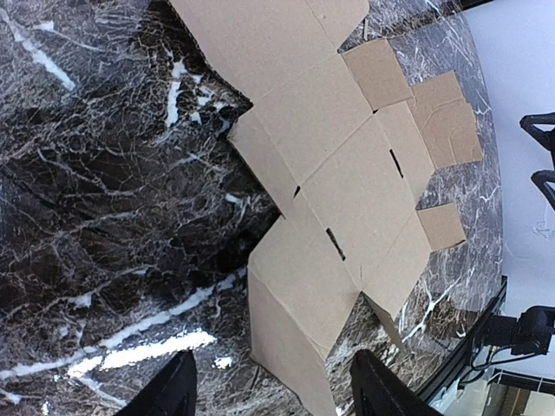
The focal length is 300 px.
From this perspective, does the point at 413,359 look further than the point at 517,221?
No

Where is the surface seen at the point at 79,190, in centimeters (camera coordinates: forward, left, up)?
(11.8, 8.8, 0.9)

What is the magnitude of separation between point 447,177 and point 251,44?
0.292m

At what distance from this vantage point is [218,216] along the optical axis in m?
0.158

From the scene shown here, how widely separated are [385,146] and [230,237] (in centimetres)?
16.2

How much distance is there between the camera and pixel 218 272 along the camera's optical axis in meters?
0.157

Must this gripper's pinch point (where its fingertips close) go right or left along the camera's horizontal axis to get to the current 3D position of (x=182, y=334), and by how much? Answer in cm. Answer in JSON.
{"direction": "left", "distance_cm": 4.9}

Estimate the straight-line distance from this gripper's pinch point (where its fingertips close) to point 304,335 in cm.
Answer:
8.6

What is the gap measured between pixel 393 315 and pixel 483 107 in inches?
19.58

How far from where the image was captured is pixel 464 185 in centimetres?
36.5

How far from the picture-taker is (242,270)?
16.5cm

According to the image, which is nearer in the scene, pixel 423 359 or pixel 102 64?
pixel 102 64

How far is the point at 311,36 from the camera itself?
200mm

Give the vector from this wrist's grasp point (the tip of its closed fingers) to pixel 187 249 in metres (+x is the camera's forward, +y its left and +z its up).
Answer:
(0.055, 0.045, 0.034)

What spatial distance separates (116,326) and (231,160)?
107 mm

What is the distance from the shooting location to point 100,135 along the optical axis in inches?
4.84

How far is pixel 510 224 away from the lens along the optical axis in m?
0.544

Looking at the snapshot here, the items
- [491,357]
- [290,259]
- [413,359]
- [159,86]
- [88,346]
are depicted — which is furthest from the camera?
[491,357]

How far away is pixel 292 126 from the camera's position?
186 millimetres

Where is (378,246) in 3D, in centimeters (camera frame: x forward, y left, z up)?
(23.3, -8.9, -3.1)

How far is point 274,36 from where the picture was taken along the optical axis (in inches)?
7.10

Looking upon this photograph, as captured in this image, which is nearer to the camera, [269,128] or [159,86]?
[159,86]

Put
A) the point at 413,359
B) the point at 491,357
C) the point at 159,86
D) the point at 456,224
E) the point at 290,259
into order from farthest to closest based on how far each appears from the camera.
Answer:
the point at 491,357, the point at 413,359, the point at 456,224, the point at 290,259, the point at 159,86

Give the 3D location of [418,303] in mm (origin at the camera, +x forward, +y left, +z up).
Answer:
(281, -159, -101)

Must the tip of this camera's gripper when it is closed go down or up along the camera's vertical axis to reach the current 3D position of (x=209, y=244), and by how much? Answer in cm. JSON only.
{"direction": "up", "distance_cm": 3.5}

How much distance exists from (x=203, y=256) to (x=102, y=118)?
0.087 meters

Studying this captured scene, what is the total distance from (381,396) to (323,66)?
21.2 centimetres
